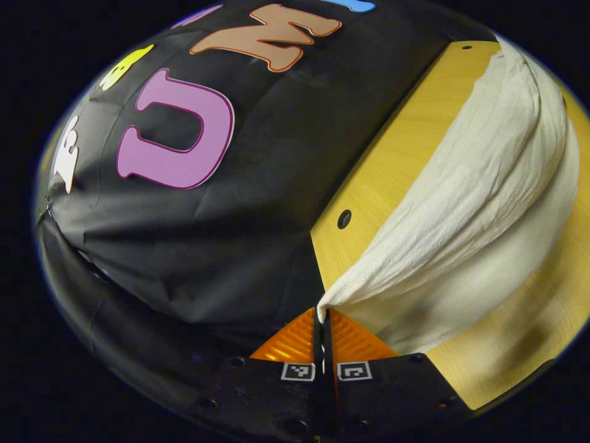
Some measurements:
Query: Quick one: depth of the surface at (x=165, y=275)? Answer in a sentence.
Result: The surface at (x=165, y=275) is at a depth of 48.5 cm.
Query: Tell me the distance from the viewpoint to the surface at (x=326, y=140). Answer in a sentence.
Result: The camera is separated from the surface at (x=326, y=140) by 44.4 cm.
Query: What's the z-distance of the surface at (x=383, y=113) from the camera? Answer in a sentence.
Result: The surface at (x=383, y=113) has a depth from the camera of 43.2 cm.
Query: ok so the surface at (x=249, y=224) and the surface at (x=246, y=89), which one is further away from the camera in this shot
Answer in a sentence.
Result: For the surface at (x=249, y=224) versus the surface at (x=246, y=89), the deeper object is the surface at (x=249, y=224).
